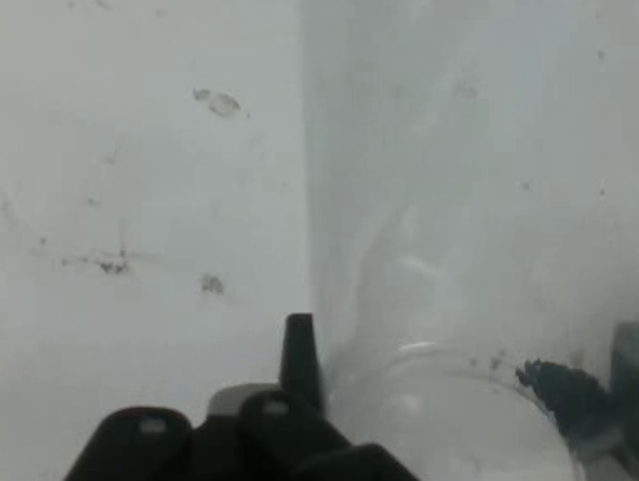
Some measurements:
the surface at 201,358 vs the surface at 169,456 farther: the surface at 201,358
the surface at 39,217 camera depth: 36.0 centimetres
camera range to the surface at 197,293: 34.6 centimetres
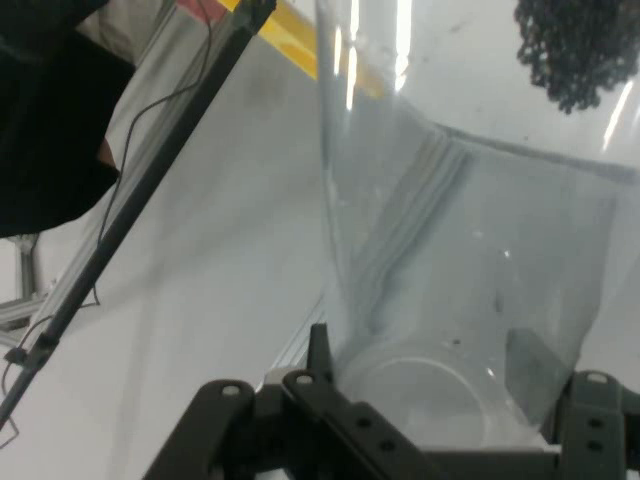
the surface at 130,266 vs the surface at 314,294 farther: the surface at 130,266
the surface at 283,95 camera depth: 152.8 centimetres
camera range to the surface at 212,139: 172.2 centimetres
